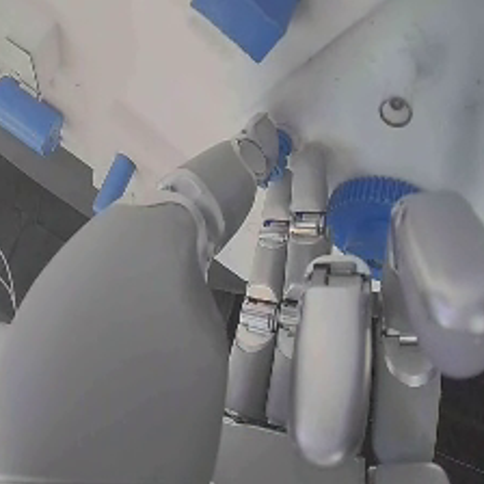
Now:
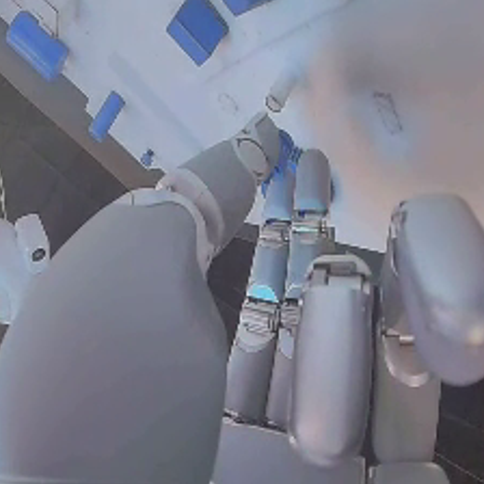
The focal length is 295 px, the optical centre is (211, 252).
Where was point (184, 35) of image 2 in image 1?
[232, 0]
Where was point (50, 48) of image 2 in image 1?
[38, 113]
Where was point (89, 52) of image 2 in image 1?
[86, 110]
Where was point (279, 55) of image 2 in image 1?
[394, 28]
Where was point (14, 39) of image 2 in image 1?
out of view
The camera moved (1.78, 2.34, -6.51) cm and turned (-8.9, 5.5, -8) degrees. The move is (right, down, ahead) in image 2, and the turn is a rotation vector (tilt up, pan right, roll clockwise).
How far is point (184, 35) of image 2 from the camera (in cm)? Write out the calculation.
Same point in image 1: (232, 0)
Lens distortion: too large to triangulate
Depth ≈ 11.3 cm
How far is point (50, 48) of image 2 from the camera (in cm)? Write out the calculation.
Same point in image 1: (38, 113)
Lens distortion: too large to triangulate
Depth ≈ 23.5 cm
